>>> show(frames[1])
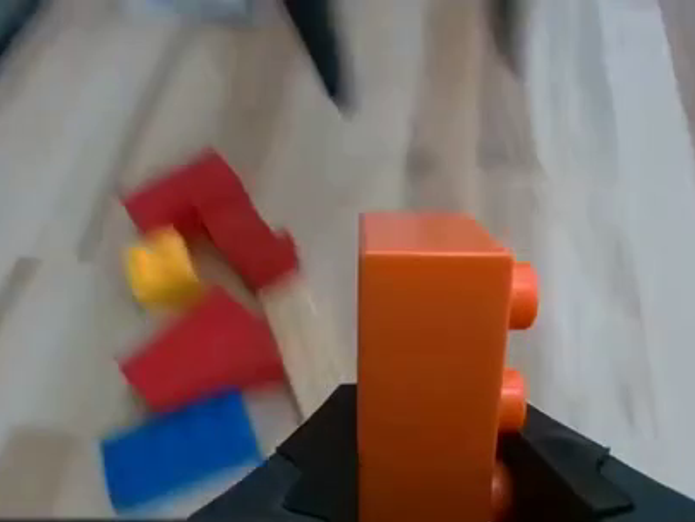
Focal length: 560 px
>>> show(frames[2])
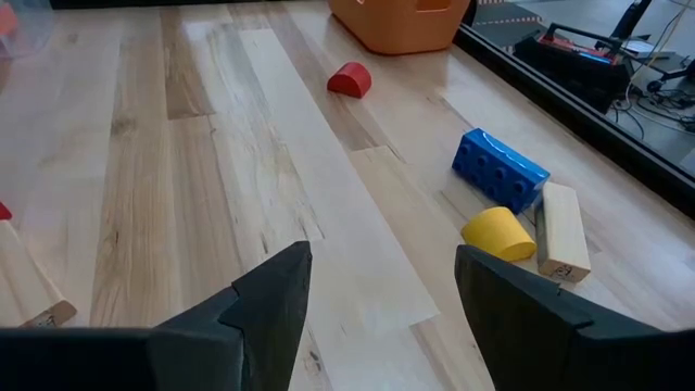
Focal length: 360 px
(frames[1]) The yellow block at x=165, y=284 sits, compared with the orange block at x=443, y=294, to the left in the photo.
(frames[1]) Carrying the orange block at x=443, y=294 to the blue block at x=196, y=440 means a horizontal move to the left in the frame.
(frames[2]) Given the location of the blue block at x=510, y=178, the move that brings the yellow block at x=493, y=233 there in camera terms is 0.9 in to the right, 1.4 in up and 1.0 in forward.
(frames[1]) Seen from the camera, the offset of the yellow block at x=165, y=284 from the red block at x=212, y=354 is 1.3 in to the left, 1.3 in up and 1.4 in forward.
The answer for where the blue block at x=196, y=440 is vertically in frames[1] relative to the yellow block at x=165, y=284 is down.
